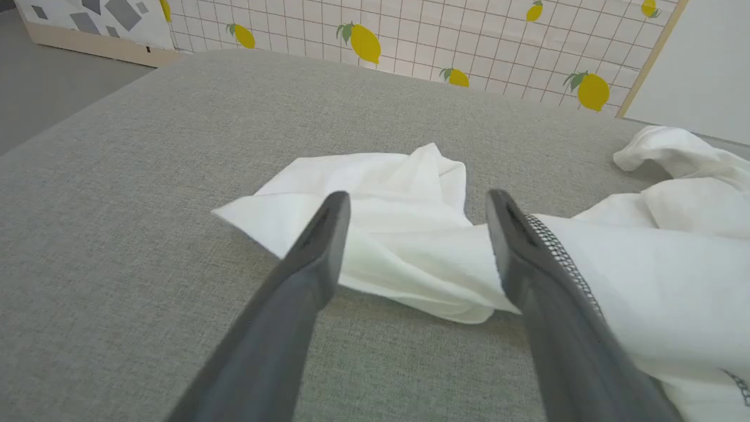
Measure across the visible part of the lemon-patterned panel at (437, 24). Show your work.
Physical span ≈ 125.5 cm
Opposite edges: (170, 24), (667, 24)
Span in pixels = 667 - 170 = 497 px
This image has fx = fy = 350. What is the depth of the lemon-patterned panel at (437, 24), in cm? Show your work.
Depth = focal length * physical span / span in pixels = 350 * 125.5 / 497 = 88.4 cm
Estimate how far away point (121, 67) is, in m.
1.054
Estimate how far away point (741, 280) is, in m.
0.146
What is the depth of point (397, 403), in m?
0.144
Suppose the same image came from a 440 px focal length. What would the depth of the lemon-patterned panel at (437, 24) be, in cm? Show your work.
Depth = focal length * physical span / span in pixels = 440 * 125.5 / 497 = 111.1 cm
